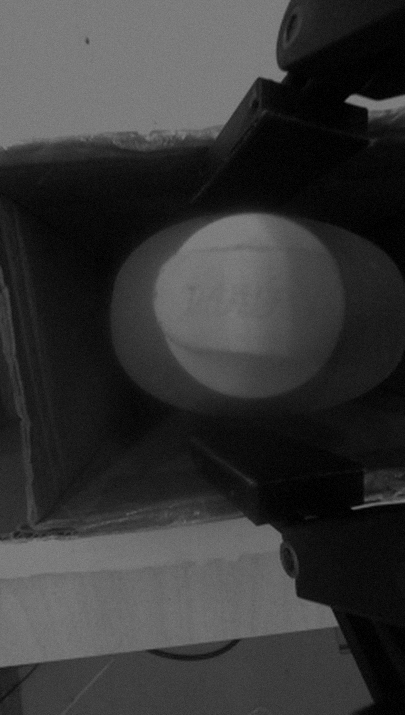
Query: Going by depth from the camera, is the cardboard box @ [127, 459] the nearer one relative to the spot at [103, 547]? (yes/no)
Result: yes
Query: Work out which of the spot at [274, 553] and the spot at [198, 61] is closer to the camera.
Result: the spot at [198, 61]
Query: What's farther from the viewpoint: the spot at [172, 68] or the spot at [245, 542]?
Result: the spot at [245, 542]
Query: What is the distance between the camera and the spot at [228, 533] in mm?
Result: 276 millimeters
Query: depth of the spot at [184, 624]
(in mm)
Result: 288 millimeters
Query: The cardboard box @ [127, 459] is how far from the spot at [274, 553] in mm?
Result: 213 millimeters
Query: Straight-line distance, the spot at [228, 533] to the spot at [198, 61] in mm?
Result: 332 millimeters
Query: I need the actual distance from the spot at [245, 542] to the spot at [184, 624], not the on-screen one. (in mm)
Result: 86 millimeters
